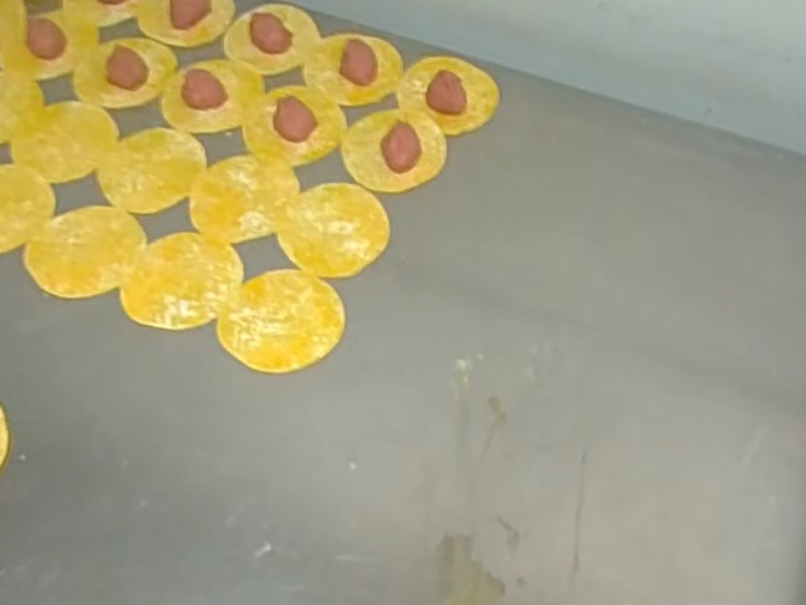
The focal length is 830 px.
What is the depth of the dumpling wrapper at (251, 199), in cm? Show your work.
Edge pixels: (189, 193), (298, 193)
True size ≈ 8.4 cm
Size in the image = 298 - 189 = 109 px
Depth = focal length * true size / size in the image = 830 * 8.4 / 109 = 64.0 cm
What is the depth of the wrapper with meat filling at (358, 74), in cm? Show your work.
Edge pixels: (302, 69), (403, 69)
True size ≈ 8.6 cm
Size in the image = 403 - 302 = 101 px
Depth = focal length * true size / size in the image = 830 * 8.6 / 101 = 70.7 cm
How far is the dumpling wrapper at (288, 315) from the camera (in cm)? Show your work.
Edge pixels: (215, 320), (345, 319)
True size ≈ 9.1 cm
Size in the image = sqrt((345 - 215)^2 + (320 - 319)^2) = 130 px
Depth = focal length * true size / size in the image = 830 * 9.1 / 130 = 58.1 cm
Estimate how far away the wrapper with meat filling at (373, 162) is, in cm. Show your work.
Edge pixels: (340, 150), (447, 150)
True size ≈ 8.5 cm
Size in the image = 447 - 340 = 107 px
Depth = focal length * true size / size in the image = 830 * 8.5 / 107 = 65.9 cm
